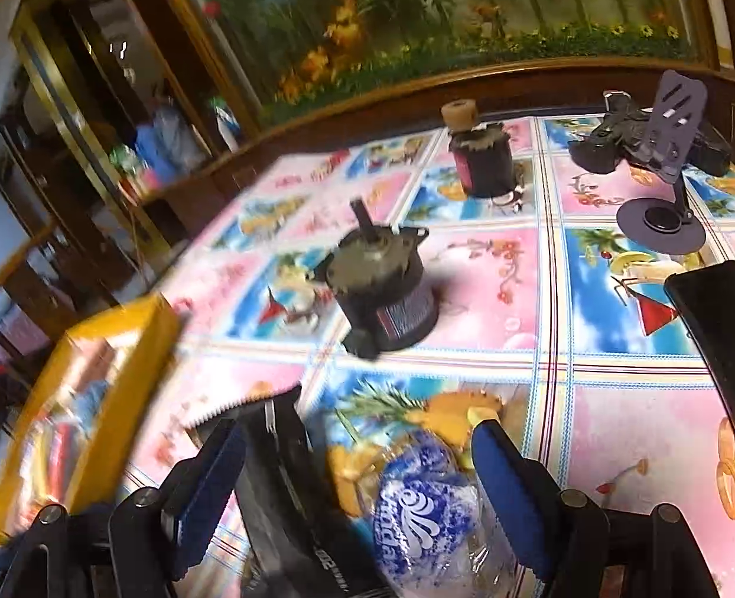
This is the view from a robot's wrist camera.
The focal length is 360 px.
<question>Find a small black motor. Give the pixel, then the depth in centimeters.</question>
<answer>(381, 289), 19.8 centimetres</answer>
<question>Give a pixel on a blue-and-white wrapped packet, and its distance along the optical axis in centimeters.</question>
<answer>(421, 514), 12.3 centimetres</answer>
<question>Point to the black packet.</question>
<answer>(297, 526)</answer>
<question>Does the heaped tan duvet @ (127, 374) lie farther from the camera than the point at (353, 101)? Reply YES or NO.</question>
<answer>No heaped tan duvet in view, so I can't say.</answer>
